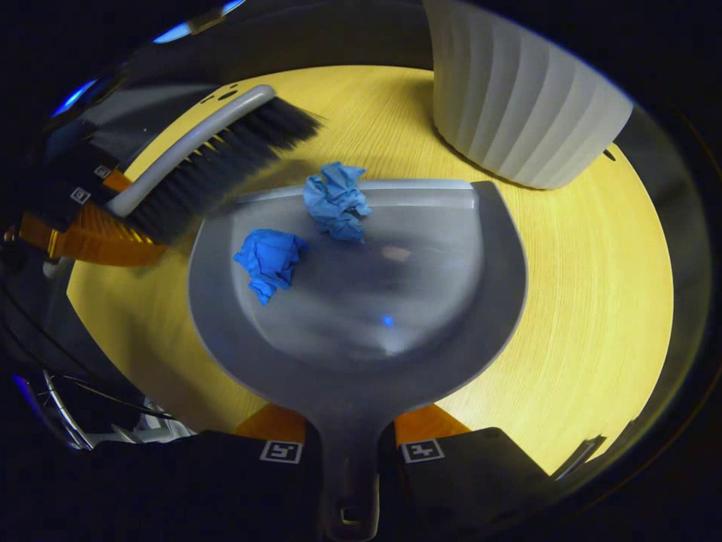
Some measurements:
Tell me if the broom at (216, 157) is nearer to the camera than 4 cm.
No.

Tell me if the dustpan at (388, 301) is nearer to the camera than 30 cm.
Yes.

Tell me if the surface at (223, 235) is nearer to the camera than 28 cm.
Yes.

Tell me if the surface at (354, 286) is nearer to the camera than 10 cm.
No.

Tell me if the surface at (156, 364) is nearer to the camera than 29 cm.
Yes.

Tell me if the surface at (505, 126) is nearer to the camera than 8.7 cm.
No.

